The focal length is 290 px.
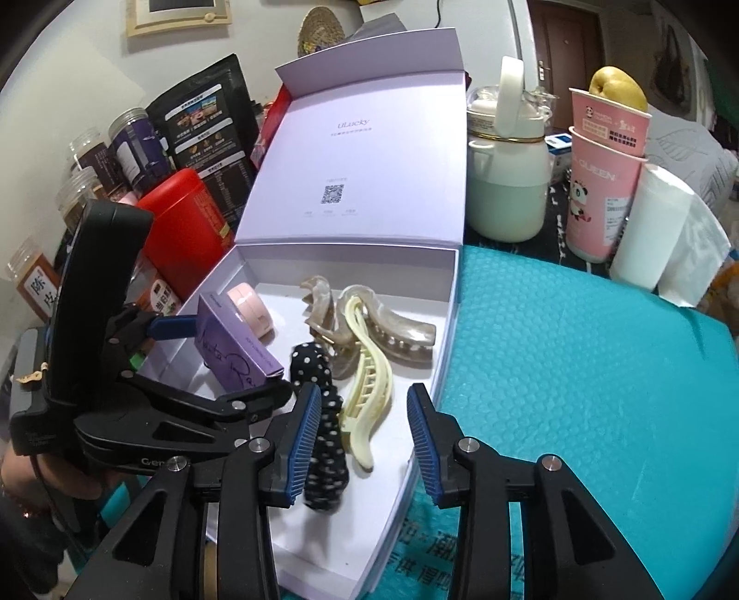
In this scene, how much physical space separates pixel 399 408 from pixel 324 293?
103 millimetres

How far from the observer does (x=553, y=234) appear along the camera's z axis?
27.6 centimetres

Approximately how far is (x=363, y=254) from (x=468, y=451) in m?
0.176

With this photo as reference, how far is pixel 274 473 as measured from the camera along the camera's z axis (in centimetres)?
6.9

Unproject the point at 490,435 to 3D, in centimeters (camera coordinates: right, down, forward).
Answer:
(8.0, 7.5, 15.5)

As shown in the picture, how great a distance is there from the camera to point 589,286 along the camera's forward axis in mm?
197

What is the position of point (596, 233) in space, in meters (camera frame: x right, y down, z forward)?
(0.235, -0.083, 0.207)

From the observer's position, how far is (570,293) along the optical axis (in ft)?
0.655

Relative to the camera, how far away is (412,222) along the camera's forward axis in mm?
202

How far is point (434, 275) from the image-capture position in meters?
0.213

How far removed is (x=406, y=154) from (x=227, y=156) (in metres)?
0.227

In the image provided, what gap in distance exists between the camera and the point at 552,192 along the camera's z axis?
33.8 cm

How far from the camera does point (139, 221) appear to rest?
0.073 meters

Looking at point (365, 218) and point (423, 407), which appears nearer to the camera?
point (423, 407)

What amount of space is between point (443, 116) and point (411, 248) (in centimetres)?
13.9

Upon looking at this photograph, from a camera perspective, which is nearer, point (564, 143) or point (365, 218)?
point (365, 218)

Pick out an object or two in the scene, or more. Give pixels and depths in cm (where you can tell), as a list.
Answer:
- white kettle-like bottle (508, 184): 21.6 cm
- red canister (185, 225): 24.2 cm
- pink round case (250, 306): 21.9 cm
- black pouch (208, 119): 25.4 cm
- open lilac gift box (444, 322)
- teal mat (578, 369): 16.2 cm

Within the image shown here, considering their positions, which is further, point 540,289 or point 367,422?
point 540,289
